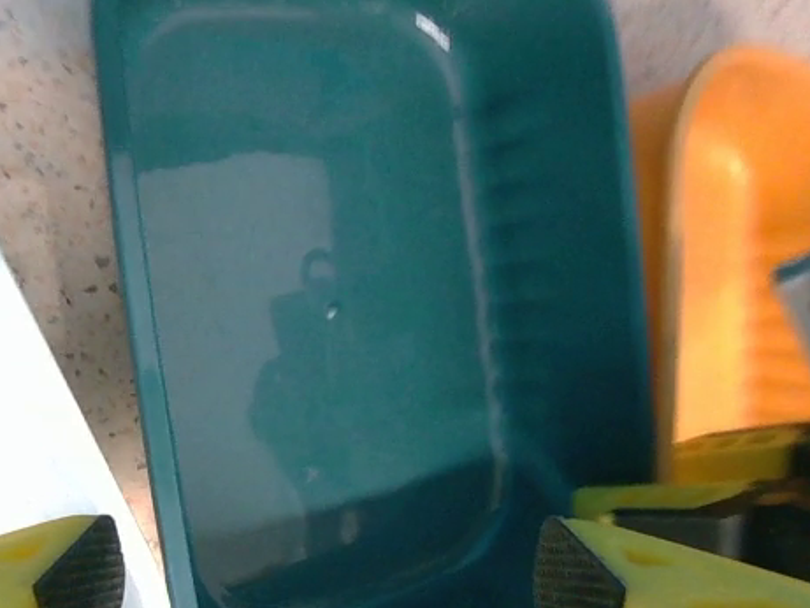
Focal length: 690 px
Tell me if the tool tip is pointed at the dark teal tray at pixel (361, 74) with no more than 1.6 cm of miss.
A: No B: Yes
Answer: A
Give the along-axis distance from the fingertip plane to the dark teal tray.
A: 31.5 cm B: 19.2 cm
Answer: B
